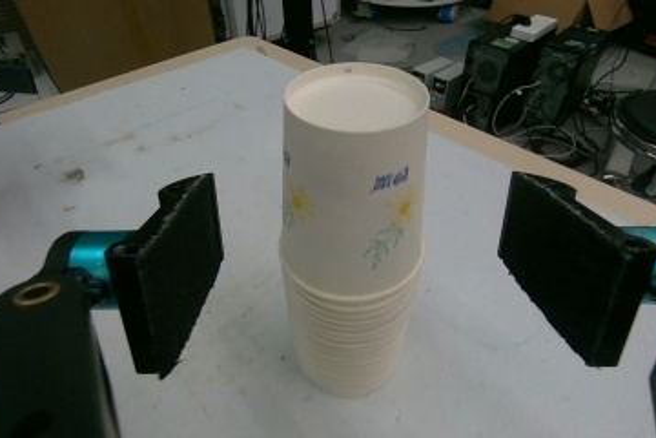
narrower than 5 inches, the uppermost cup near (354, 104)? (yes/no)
Yes.
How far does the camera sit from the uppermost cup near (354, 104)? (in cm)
14.8
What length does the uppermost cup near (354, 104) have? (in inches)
3.8
